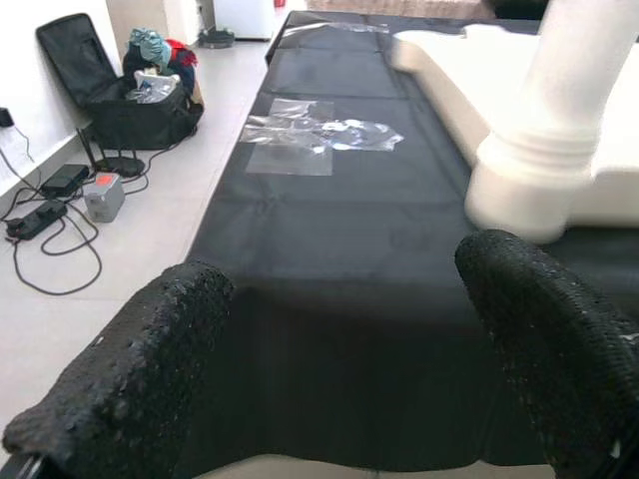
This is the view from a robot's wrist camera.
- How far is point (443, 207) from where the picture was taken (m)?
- Roughly 0.275 metres.
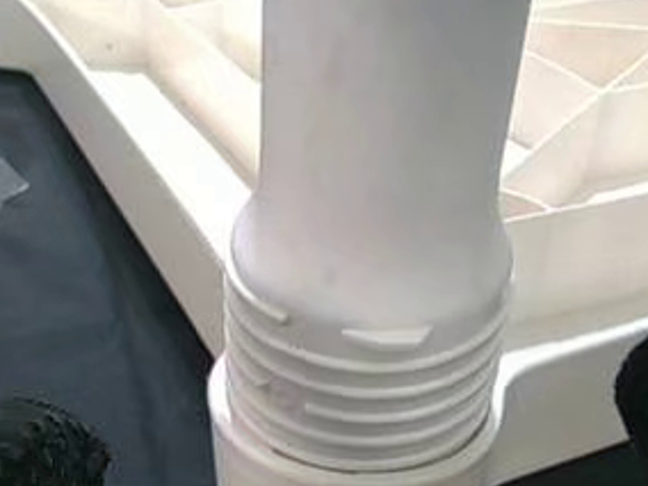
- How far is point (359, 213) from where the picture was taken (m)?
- Roughly 0.141 metres.
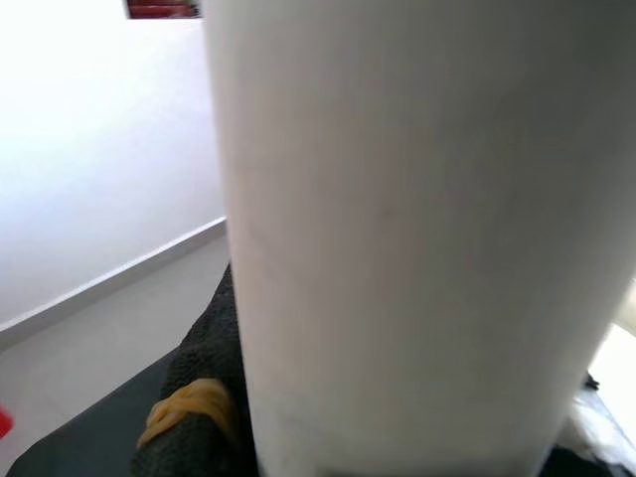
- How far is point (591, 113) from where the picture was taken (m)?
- Roughly 0.041 metres.
